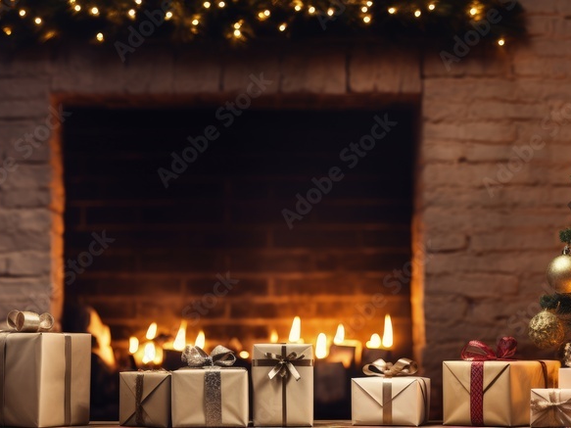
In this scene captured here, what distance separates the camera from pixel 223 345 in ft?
12.9

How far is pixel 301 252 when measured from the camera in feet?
13.0

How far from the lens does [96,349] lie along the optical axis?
3.85m

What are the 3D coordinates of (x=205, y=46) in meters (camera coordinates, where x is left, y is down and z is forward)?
(0.30, -0.62, 3.67)

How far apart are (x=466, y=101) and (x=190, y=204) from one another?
1146 mm

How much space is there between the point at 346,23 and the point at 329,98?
29cm

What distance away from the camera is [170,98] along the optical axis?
369cm

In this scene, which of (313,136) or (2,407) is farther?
(313,136)

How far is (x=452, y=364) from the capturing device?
3170 mm

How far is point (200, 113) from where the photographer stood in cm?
396

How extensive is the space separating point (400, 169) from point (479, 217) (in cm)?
46

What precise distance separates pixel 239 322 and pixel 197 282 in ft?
0.75

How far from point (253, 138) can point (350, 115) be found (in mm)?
399

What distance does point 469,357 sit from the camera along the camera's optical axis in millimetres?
3273

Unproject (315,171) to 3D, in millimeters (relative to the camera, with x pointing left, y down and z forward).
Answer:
(-121, -167, 3979)

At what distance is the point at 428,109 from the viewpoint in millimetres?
3660

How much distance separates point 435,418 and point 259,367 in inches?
32.4

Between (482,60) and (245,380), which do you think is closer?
(245,380)

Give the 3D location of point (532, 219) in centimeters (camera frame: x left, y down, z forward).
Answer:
(-90, 2, 365)

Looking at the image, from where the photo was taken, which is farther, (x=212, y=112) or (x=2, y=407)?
(x=212, y=112)

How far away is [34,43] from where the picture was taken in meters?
3.66
